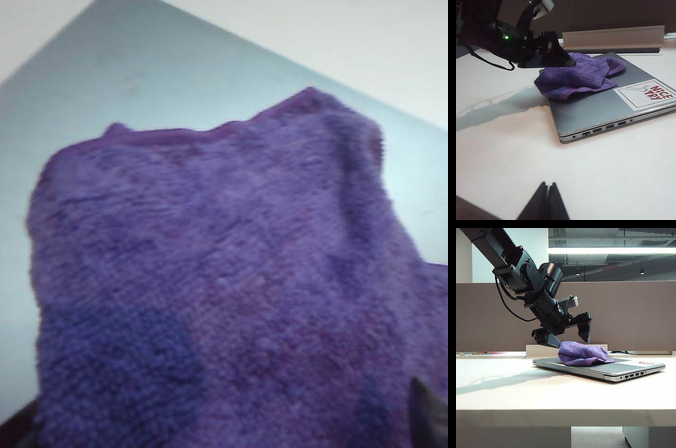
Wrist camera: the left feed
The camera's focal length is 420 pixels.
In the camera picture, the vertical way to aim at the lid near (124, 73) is up.
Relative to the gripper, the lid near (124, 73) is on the left.
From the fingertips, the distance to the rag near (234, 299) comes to 1.1 in.
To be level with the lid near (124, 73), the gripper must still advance 5.8 in.
